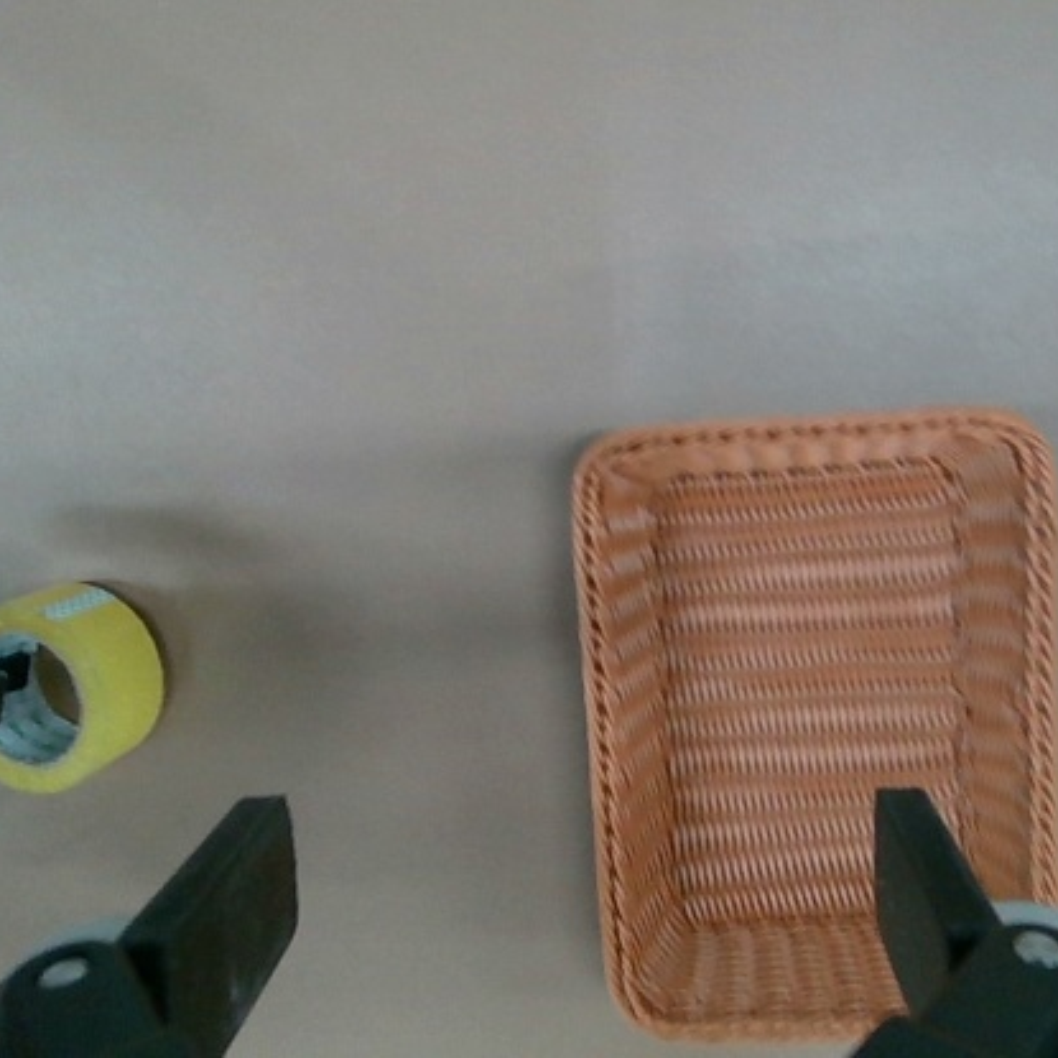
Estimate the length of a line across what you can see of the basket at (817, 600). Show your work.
Actual span ~ 24.4 cm
Edge pixels: (589, 741), (1057, 713)
Span in the image = sqrt((1057 - 589)**2 + (741 - 713)**2) = 469 px
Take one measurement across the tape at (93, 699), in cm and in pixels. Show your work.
Actual span ~ 10.6 cm
Edge pixels: (30, 594), (90, 773)
Span in the image = sqrt((90 - 30)**2 + (773 - 594)**2) = 189 px
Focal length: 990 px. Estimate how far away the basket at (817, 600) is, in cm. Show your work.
Depth = focal length * actual span / span in the image = 990 * 24.4 / 469 = 51.5 cm
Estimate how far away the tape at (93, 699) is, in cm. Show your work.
Depth = focal length * actual span / span in the image = 990 * 10.6 / 189 = 55.5 cm
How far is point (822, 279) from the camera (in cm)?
54.7
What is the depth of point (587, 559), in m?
0.52
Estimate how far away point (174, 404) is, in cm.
58.6
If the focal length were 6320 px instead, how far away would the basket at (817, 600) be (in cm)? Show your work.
Depth = focal length * actual span / span in the image = 6320 * 24.4 / 469 = 328.8 cm
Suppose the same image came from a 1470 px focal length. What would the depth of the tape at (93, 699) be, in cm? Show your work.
Depth = focal length * actual span / span in the image = 1470 * 10.6 / 189 = 82.4 cm
